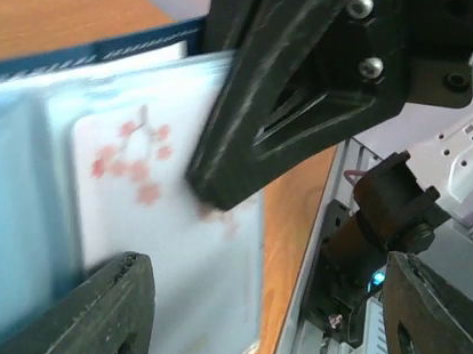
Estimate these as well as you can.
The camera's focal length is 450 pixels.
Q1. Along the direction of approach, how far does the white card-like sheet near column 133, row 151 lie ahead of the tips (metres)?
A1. 0.006m

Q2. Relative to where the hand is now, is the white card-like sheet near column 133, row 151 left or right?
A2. left

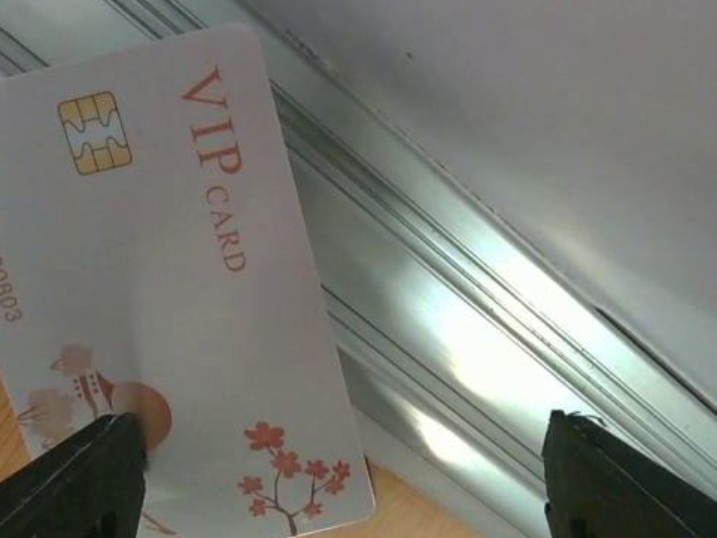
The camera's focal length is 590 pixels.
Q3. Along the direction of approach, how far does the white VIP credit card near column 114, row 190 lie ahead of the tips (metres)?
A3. 0.013m

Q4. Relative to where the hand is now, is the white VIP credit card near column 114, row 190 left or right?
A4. left

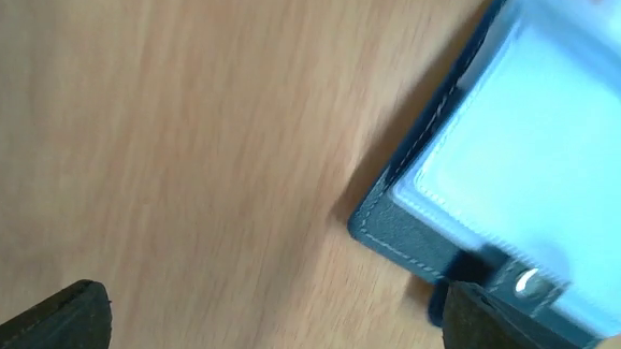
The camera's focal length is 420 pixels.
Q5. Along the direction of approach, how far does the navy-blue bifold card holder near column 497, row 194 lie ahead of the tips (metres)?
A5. 0.033m

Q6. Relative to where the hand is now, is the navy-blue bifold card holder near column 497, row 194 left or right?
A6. right

